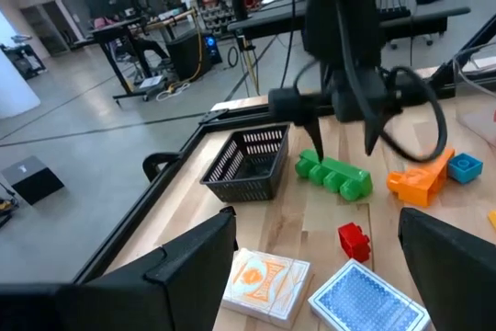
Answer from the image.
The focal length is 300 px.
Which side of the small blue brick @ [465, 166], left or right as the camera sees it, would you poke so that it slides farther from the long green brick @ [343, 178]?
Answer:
Left
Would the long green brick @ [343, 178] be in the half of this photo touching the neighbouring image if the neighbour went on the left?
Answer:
No
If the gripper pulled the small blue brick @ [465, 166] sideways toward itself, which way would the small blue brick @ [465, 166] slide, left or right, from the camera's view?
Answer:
Left
